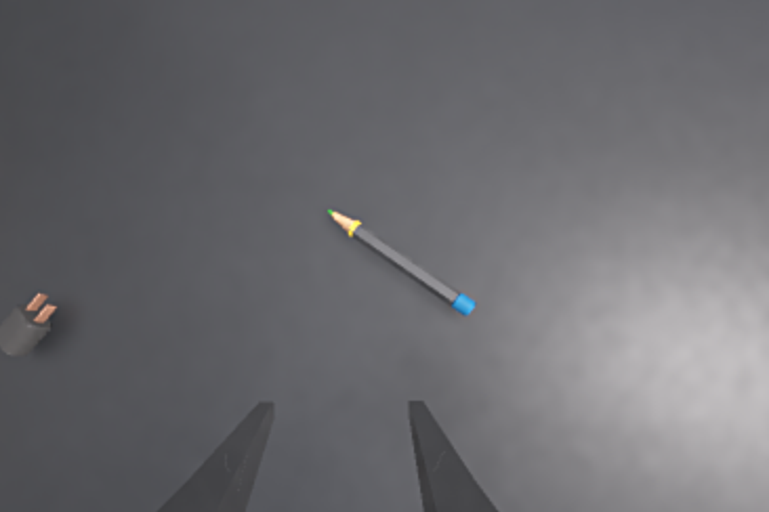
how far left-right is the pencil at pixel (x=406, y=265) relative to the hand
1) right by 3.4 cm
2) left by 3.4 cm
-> 1)
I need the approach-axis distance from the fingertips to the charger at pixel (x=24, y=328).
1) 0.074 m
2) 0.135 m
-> 2)
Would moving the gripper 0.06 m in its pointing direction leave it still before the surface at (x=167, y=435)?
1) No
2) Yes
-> 2)
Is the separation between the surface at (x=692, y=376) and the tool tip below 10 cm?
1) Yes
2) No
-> 2)
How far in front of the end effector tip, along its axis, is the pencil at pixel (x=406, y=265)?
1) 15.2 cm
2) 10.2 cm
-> 2)
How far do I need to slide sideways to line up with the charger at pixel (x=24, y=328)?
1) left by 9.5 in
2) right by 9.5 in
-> 1)
